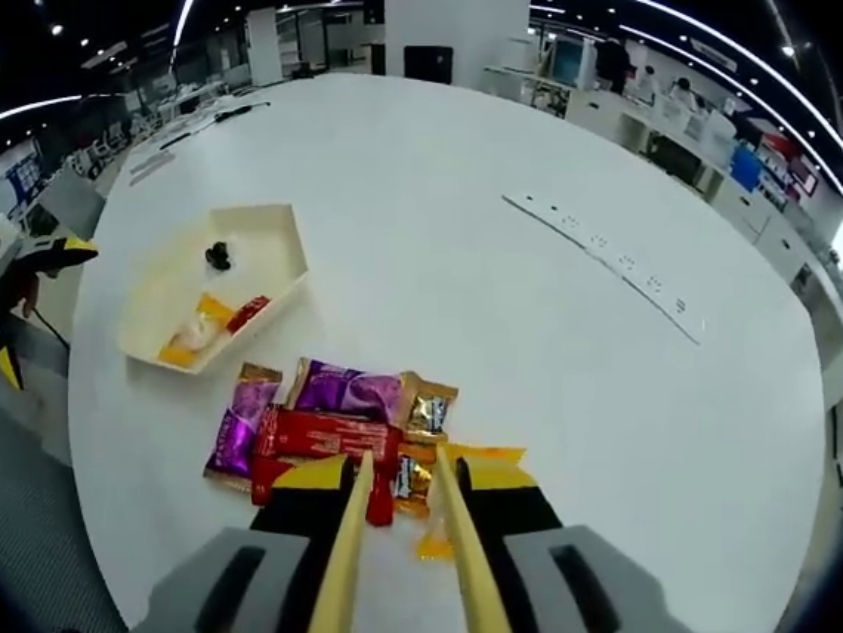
The purple wrapper at (334,389): how wide, in centimeters?
Answer:
2.8
What is the depth value of the purple wrapper at (334,389), in centimeters?
Answer:
18.8
